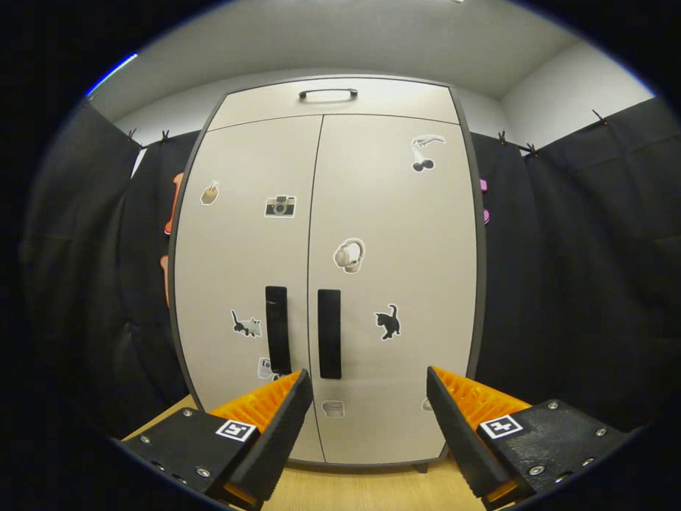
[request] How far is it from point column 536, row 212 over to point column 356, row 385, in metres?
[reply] 1.123m
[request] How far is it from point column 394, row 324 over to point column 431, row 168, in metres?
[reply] 0.299m
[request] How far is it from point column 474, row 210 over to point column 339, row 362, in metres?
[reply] 0.347m
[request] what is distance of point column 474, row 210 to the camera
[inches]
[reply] 13.4in
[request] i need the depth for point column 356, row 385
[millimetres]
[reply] 338mm
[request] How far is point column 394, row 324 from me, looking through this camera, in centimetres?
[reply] 34.0cm
